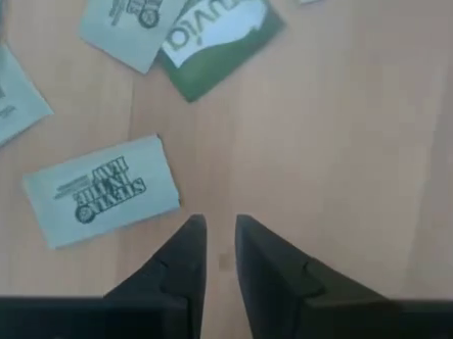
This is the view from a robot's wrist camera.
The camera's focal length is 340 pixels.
In the horizontal range covered by the green Truvia sachet seen at x=217, y=42 and the Stevia sachet seen at x=102, y=191, is the Stevia sachet seen at x=102, y=191 at the left or right end? left
Suppose a bug flipped the camera feed horizontally. Would the green Truvia sachet seen at x=217, y=42 then show up to the left or right of the Stevia sachet seen at x=102, y=191? left
